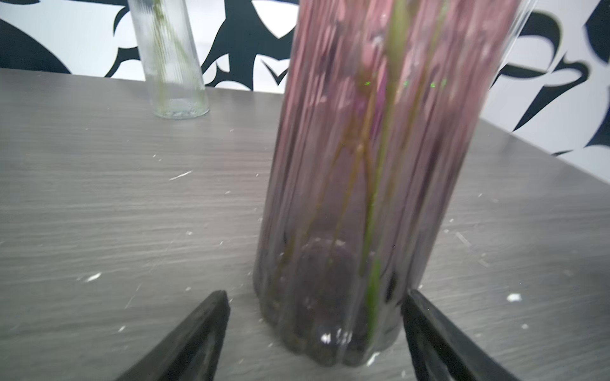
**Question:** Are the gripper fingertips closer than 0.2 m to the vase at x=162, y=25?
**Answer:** No

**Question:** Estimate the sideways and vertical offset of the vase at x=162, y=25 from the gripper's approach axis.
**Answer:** Left 0.208 m, then up 0.137 m

